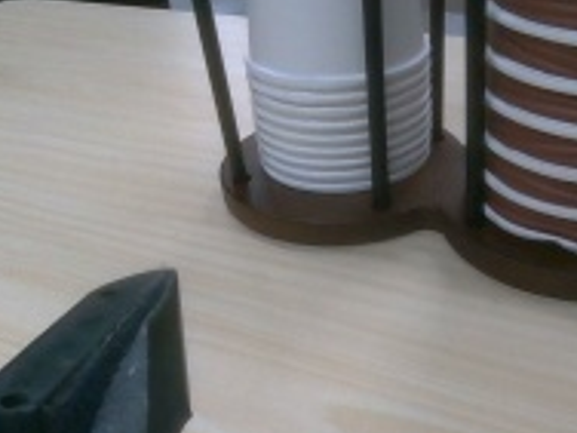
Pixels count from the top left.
Query: checking depth order, the brown cup rack located at (x=348, y=216) or the spot at pixel (x=231, y=425) nearer the camera?
Result: Looks like the spot at pixel (x=231, y=425).
Query: How much distance separates the camera from the spot at pixel (x=268, y=47) (cm)?
Result: Roughly 25.4 centimetres.
Query: Can you tell how far the spot at pixel (x=483, y=271) is from the camera (cm)?
Result: Its depth is about 23.2 centimetres.
Query: Who is nearer to the camera, the spot at pixel (x=118, y=339) or the spot at pixel (x=507, y=262)?
Result: The nearer one is the spot at pixel (x=118, y=339).
